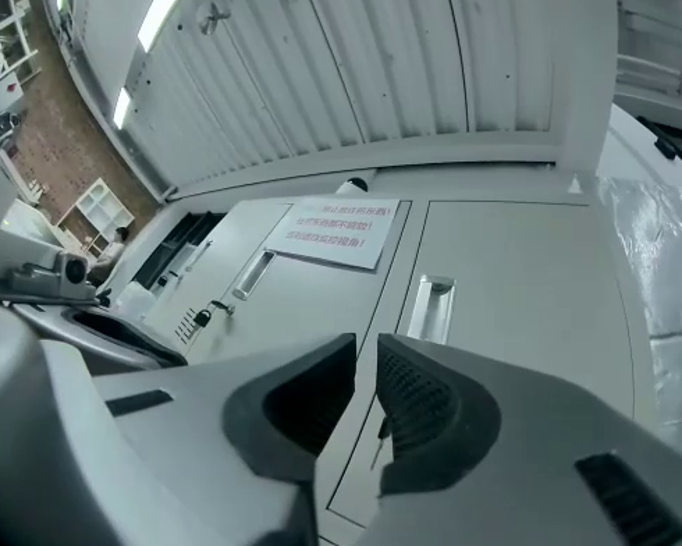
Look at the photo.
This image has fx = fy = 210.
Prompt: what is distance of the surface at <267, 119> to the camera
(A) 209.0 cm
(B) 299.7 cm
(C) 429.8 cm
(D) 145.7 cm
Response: (D)

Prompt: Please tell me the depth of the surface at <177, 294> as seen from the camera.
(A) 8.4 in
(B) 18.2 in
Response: (B)

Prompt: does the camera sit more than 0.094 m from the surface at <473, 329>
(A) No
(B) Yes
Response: (B)

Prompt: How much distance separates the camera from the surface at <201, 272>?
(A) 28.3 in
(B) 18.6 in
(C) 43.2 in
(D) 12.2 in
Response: (B)

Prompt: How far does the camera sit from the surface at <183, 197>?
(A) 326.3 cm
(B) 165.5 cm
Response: (A)

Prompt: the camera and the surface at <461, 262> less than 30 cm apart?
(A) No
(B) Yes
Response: (B)

